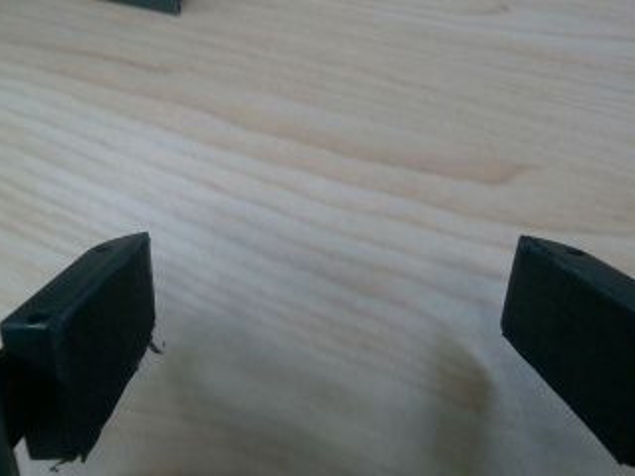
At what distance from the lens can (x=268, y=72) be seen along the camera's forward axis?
16.6 centimetres

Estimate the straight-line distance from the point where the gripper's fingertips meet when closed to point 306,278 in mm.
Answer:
8

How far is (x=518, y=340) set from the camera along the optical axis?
0.344 feet

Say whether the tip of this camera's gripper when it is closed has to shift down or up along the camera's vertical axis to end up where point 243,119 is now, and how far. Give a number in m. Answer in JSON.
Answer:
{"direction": "up", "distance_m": 0.048}

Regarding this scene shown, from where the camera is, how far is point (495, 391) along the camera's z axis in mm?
106

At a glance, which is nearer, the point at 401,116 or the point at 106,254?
the point at 106,254

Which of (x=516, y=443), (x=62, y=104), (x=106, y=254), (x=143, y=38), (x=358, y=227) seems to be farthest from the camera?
(x=143, y=38)

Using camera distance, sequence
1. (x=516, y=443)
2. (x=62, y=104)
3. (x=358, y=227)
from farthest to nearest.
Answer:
(x=62, y=104)
(x=358, y=227)
(x=516, y=443)

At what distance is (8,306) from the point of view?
107mm

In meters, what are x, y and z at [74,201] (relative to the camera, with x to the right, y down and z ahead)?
(-0.075, -0.011, 0.127)

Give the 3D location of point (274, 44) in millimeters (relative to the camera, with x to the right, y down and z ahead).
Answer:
(-18, -80, 176)

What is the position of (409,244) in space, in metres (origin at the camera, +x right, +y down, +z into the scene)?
(0.026, 0.002, 0.127)

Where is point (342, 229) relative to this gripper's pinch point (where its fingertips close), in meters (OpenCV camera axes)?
(0.007, -0.009, 0.016)

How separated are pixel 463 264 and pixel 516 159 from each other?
4.8cm

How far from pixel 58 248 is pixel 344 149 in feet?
0.307

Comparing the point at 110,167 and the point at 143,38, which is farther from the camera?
the point at 143,38

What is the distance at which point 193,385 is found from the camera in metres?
0.101

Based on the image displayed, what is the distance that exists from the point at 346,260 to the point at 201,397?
0.172 ft

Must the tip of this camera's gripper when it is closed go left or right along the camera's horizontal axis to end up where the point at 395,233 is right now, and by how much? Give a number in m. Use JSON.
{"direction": "right", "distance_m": 0.022}

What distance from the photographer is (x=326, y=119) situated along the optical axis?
0.153 m

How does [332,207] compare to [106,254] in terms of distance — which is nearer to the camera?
[106,254]

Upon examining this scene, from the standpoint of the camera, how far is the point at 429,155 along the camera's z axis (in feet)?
0.482

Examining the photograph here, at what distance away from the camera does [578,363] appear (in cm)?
7.8

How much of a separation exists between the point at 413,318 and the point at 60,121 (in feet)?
0.442

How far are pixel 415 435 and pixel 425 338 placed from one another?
24mm

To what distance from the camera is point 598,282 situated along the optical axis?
0.074m

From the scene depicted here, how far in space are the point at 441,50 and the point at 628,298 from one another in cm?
13.9
